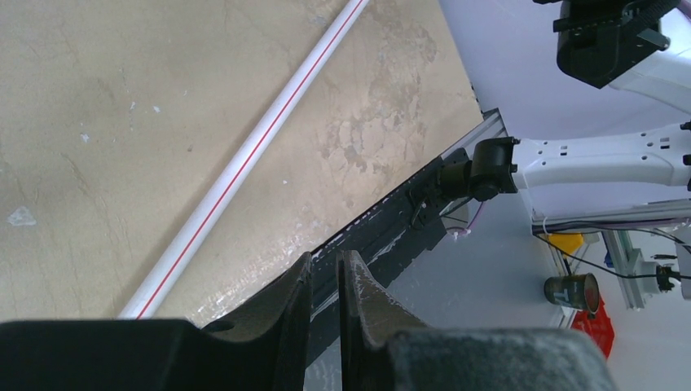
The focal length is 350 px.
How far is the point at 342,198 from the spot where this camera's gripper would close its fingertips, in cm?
35.6

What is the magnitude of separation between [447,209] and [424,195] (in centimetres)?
7.3

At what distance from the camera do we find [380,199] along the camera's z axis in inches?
21.76

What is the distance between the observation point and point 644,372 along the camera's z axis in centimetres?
244.1

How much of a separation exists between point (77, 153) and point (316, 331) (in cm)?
31.7

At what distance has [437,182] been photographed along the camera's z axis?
24.39 inches

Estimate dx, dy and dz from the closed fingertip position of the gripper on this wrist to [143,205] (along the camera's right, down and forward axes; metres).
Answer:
(-0.198, -0.018, 0.197)

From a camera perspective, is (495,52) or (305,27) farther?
(495,52)

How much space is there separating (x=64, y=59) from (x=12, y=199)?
135 millimetres

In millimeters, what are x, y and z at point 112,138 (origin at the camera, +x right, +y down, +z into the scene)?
(-231, -59, 336)

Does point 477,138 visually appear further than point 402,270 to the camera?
Yes

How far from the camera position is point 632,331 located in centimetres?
261.1

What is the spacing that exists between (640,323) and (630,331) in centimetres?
8.9

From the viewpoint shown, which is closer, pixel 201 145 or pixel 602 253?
pixel 201 145

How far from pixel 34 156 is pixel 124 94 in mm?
95

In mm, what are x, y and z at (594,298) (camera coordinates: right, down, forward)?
(541, 221, 770)

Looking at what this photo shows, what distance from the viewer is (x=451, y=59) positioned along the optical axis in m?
0.728

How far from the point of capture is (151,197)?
13.80 inches

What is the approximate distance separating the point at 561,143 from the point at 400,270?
294mm

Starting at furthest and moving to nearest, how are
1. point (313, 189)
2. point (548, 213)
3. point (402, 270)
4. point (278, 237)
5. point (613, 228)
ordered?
point (548, 213), point (613, 228), point (402, 270), point (313, 189), point (278, 237)

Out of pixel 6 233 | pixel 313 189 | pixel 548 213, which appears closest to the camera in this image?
pixel 6 233

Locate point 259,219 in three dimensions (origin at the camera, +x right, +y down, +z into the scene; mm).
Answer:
(-109, 25, 420)

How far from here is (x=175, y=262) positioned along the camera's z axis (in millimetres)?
341

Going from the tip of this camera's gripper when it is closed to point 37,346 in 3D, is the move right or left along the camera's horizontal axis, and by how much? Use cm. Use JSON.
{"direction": "left", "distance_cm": 2.0}

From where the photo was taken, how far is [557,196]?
2.631ft

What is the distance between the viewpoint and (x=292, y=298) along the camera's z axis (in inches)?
3.58

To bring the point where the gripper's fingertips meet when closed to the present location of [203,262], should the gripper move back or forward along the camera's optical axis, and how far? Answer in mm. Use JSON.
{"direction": "forward", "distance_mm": 225}
